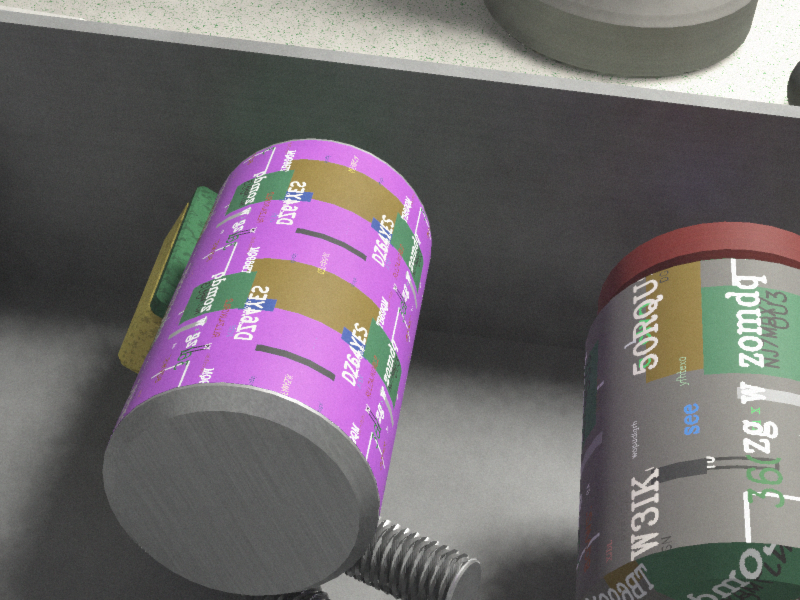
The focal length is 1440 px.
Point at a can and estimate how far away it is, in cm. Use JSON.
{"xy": [277, 375], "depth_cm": 32.5}
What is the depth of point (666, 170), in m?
0.490
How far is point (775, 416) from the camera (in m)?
0.359
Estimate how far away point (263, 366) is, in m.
0.326
